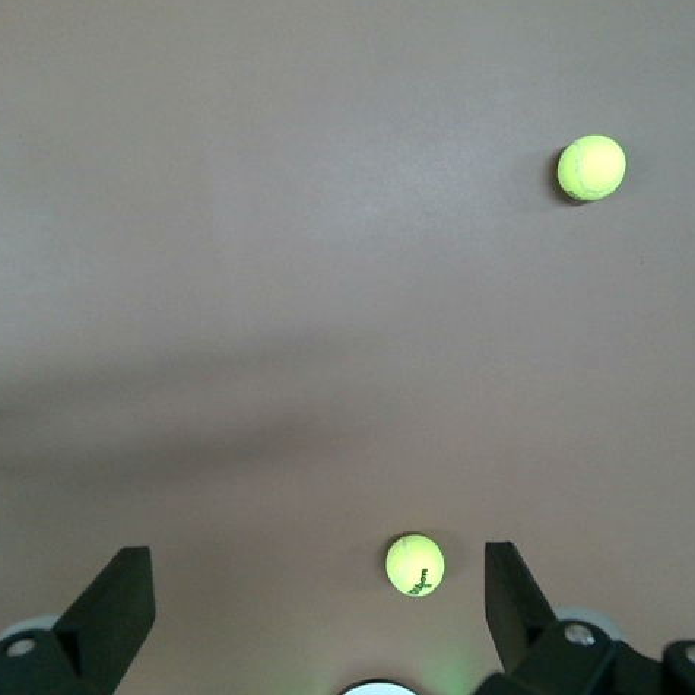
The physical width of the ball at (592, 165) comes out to 0.07 m.
